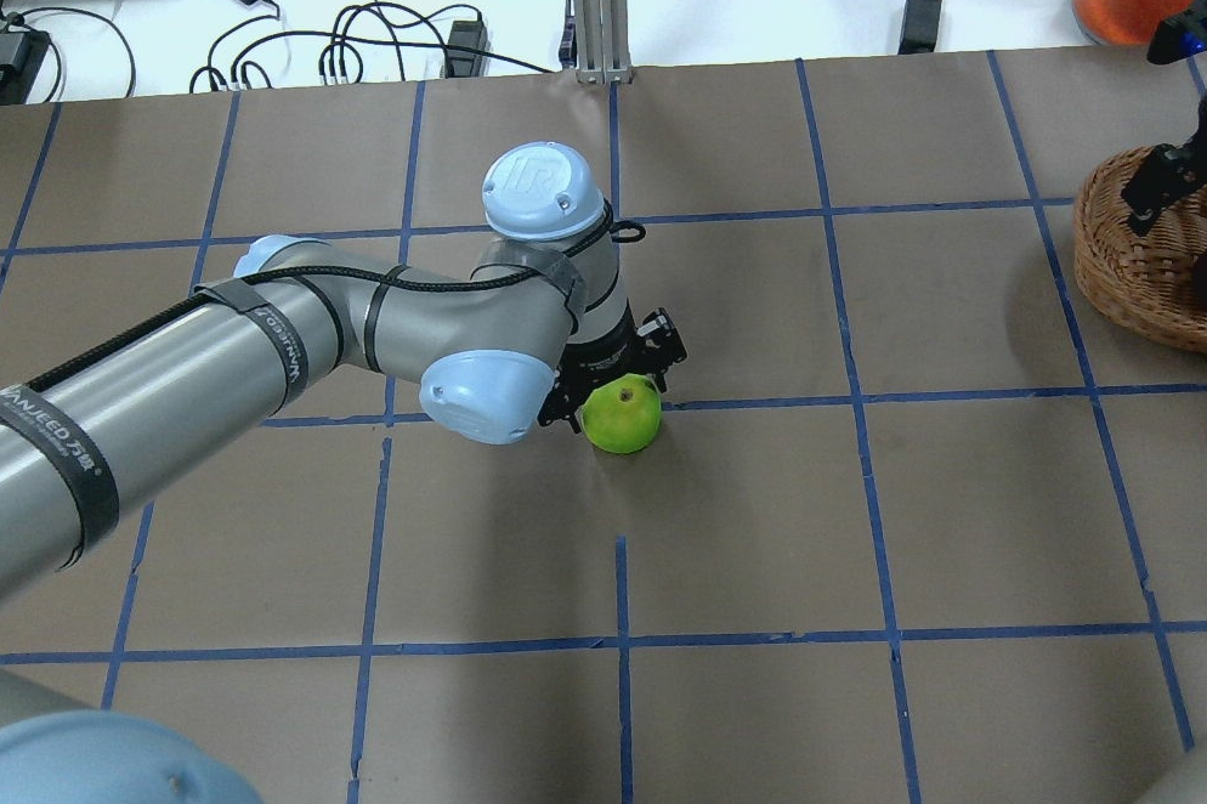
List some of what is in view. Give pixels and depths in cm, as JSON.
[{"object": "black power strip", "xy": [465, 33], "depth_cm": 119.6}, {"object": "aluminium frame post", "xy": [601, 23], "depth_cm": 98.6}]
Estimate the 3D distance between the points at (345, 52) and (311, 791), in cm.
95.0
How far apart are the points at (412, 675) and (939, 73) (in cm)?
92.6
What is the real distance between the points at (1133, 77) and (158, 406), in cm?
114.3
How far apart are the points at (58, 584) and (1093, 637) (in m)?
0.983
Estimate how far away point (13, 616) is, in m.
0.831
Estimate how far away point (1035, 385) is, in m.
0.869
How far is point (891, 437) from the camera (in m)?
0.857
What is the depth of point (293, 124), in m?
1.080
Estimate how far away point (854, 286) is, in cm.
93.4
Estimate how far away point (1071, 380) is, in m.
0.869
